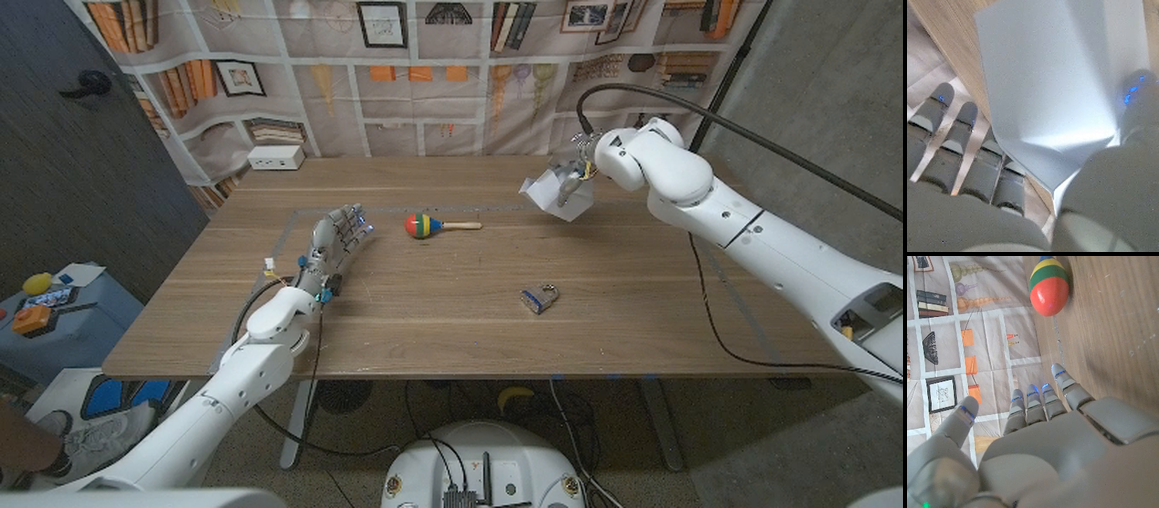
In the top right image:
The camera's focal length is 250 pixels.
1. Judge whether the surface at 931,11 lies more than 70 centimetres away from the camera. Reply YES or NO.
NO.
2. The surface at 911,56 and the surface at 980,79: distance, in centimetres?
14
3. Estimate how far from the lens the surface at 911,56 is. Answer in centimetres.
45
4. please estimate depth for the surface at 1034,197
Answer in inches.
23
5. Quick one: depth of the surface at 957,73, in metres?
0.49
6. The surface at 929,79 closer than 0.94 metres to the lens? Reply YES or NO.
YES.
